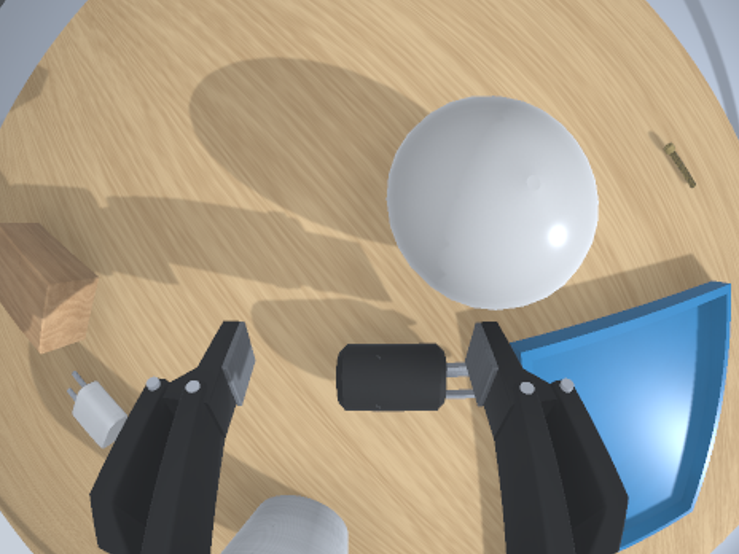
Does the bolt sit on the left-hand side of the gripper in this picture? -> nope
The ball right of the gripper? -> yep
Tell me the gap between the fingertips and the charger at 395,378. -> Something like 21 mm.
gripper pushed 40 mm where it points... still short of the block? -> nope
I need to center on the plug at 97,411. Shift left or right? -> Pretty sure it's left.
